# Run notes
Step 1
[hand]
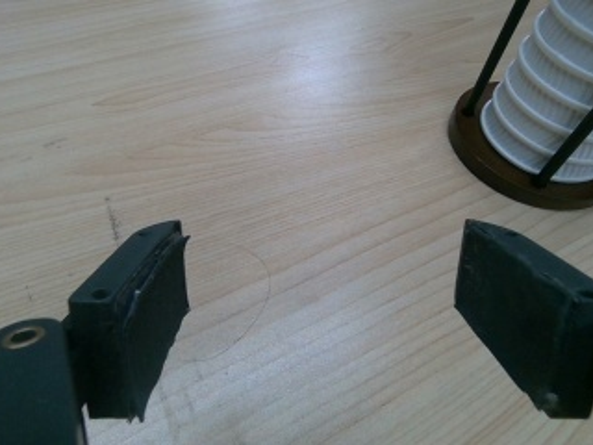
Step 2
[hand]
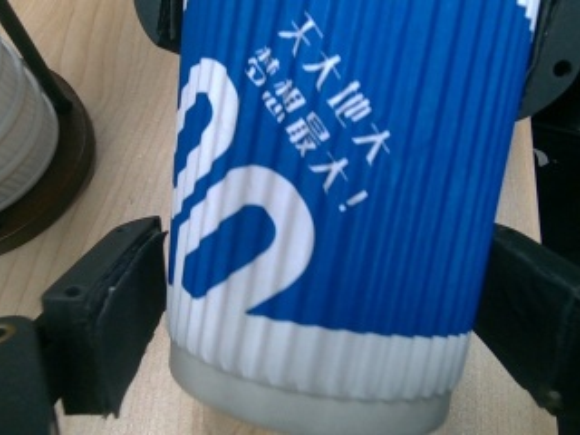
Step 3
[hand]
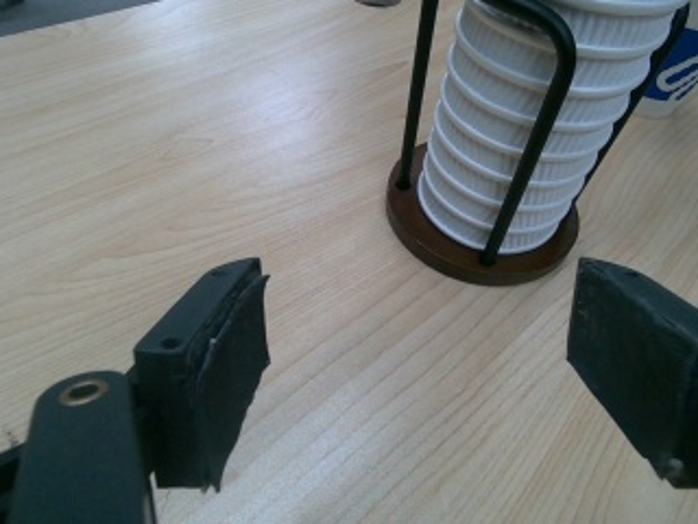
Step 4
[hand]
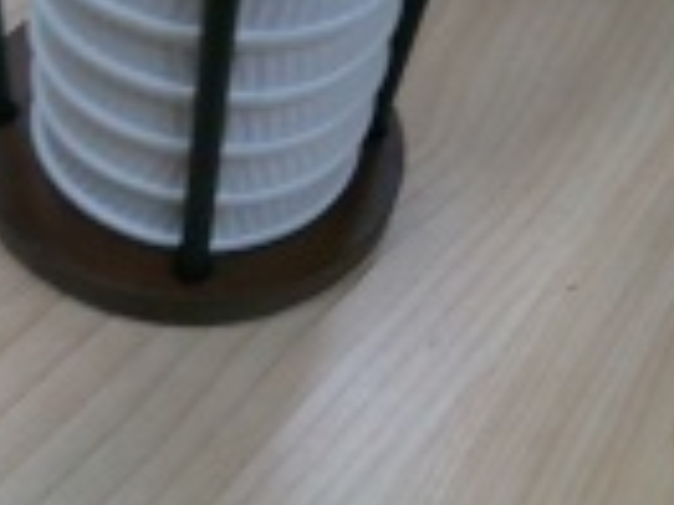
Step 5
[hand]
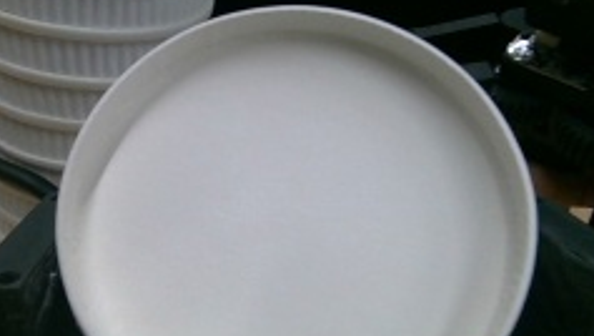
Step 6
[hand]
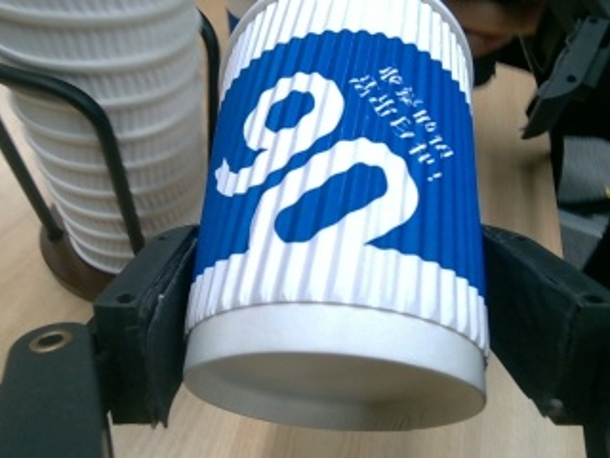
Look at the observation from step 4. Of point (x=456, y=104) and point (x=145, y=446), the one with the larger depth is point (x=456, y=104).
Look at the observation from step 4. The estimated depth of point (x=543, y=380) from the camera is 25.6 cm.
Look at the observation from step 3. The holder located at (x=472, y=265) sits 23.1 cm from the camera.
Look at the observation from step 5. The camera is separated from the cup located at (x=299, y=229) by 7.6 cm.
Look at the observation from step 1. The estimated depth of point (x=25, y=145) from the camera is 22.8 cm.
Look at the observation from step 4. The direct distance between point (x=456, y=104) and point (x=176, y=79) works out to 12.0 cm.
